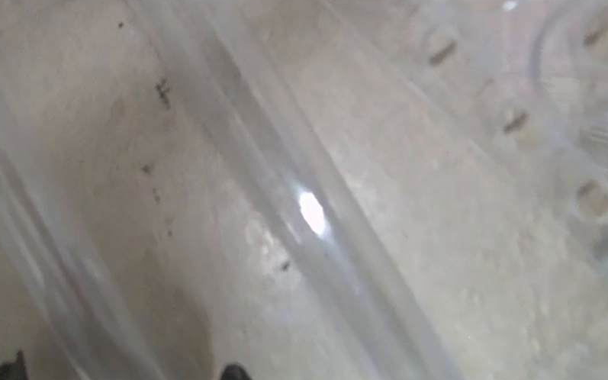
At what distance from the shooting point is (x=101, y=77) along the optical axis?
3.38 inches

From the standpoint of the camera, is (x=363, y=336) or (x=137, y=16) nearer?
(x=137, y=16)

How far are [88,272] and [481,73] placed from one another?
81 millimetres

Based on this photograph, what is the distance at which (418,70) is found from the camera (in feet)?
0.343

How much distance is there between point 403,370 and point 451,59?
0.192 feet

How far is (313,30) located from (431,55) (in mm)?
22

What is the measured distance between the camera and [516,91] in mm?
112

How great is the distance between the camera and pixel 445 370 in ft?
0.411

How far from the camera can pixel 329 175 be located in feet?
0.346

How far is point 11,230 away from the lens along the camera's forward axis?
8.8 centimetres

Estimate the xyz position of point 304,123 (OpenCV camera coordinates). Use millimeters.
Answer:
(-1, -12, 101)

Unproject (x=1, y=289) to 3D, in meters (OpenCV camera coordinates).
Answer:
(-0.057, 0.019, 0.091)

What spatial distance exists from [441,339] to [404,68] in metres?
0.052

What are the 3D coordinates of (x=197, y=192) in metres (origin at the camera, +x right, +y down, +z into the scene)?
(-0.020, 0.001, 0.098)

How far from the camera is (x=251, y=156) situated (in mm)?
99

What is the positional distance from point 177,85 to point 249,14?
0.058ft

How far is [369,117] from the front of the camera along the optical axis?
0.105 metres

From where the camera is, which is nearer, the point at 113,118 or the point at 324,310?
the point at 113,118

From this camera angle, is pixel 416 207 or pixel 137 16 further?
pixel 416 207

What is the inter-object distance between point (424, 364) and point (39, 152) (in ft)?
0.284

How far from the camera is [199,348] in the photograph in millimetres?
107
